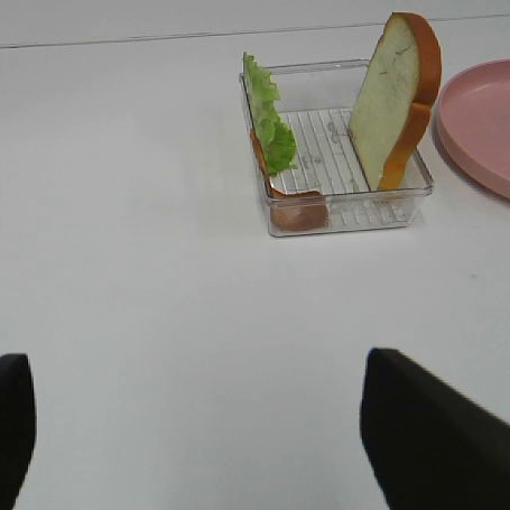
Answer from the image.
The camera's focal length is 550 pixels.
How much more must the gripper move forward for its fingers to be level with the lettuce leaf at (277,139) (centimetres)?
37.9
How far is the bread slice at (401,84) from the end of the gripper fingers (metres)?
0.388
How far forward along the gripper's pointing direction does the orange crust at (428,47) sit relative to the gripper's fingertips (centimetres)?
33.2
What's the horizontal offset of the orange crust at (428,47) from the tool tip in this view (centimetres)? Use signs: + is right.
17.6
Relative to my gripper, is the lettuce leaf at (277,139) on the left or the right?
right
